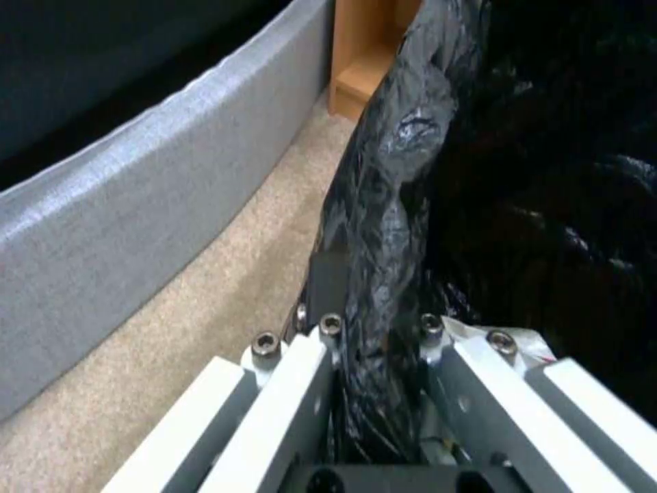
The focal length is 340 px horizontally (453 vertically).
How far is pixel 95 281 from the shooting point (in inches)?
15.81

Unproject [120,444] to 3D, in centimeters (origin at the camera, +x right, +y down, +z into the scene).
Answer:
(-24.5, 17.5, 39.0)

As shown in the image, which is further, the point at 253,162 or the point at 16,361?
the point at 253,162

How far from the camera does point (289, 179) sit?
645 mm

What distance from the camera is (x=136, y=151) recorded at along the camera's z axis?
385 mm

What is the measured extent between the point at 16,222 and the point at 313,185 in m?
0.43

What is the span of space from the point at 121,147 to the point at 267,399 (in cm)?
39.2

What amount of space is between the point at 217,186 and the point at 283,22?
0.25 meters

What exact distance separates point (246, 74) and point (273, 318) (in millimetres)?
272

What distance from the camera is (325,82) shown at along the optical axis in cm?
75.5

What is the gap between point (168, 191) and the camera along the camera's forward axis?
17.07 inches

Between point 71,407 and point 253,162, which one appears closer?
point 71,407

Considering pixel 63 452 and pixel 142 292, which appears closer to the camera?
pixel 63 452

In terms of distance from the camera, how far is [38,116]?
0.32 meters

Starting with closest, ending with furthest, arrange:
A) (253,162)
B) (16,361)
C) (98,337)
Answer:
(16,361) < (98,337) < (253,162)

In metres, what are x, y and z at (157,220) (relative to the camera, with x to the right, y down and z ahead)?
(-0.224, -0.025, 0.438)

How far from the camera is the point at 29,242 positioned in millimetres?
326

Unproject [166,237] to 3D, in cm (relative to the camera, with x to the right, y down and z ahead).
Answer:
(-22.4, -0.9, 46.3)

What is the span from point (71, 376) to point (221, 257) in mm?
224

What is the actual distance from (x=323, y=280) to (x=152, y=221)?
39.3cm

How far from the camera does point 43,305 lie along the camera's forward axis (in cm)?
36.5

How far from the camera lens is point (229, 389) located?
0.263 feet

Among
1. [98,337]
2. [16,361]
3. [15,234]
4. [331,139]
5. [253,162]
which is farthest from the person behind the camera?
[331,139]
